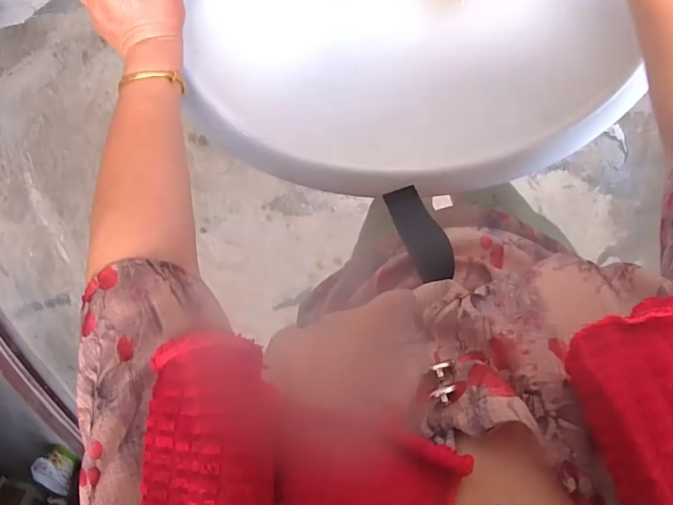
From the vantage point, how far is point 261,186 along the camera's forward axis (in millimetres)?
1314

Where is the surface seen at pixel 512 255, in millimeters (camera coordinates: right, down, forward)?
(136, 4, 342)

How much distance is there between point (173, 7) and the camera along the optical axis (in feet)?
1.082

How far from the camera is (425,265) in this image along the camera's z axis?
33.2cm

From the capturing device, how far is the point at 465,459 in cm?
18.4

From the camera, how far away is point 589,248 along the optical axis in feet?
4.426

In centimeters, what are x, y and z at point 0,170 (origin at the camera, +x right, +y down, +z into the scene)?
(-122.7, -26.5, 133.7)

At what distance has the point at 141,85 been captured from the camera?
0.319m

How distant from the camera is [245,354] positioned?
19.1 cm

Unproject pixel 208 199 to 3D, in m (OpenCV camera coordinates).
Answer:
(-0.380, -0.153, 1.327)

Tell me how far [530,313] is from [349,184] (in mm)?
236

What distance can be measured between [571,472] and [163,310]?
23.1cm

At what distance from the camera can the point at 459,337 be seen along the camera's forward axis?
260 millimetres

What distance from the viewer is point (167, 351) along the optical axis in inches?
7.94

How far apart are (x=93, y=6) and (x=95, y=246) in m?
0.216
